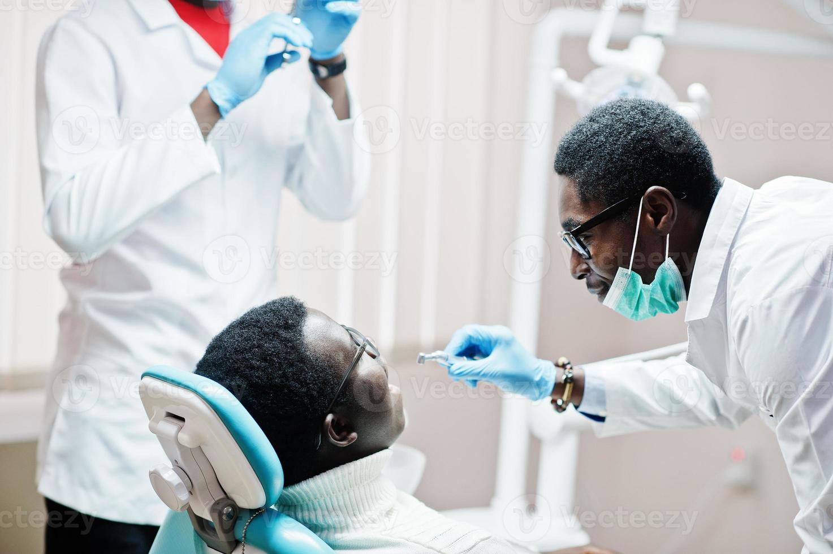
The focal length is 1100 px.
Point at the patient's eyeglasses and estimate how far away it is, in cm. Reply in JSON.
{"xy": [362, 350], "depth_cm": 113.7}
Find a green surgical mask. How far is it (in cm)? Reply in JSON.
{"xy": [644, 294], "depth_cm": 126.7}
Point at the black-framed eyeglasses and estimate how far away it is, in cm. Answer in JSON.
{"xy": [600, 219], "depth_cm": 120.9}
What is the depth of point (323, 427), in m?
1.10
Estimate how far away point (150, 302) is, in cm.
139.6
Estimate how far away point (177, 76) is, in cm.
142.8
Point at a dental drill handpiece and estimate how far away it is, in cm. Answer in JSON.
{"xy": [440, 358], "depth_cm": 135.1}
